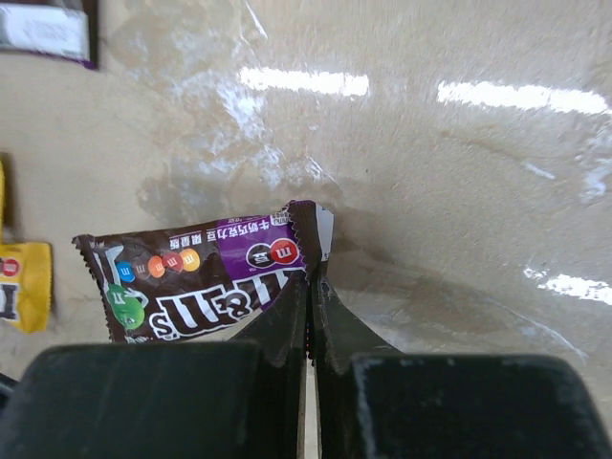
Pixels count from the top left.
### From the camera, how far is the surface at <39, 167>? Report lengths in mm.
247 millimetres.

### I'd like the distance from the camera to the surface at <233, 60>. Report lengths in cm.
17.7 centimetres.

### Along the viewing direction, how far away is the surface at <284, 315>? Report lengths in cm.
9.8 centimetres.

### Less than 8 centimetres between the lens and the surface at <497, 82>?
No.

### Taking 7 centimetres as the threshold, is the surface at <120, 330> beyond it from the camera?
Yes.

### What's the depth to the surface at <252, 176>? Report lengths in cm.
18.6 centimetres.

